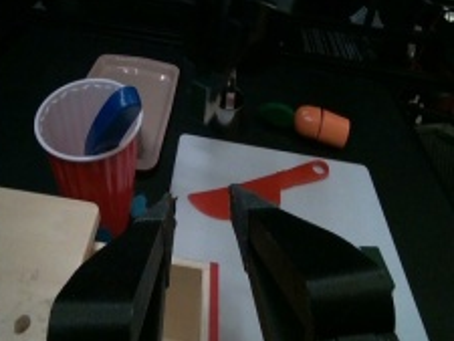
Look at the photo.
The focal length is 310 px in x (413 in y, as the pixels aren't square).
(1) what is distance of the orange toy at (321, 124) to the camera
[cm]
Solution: 40.4cm.
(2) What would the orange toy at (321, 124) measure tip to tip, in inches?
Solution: 2.7in.
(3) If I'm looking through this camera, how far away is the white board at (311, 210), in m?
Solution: 0.354m.
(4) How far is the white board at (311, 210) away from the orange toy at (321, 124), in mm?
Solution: 98mm.
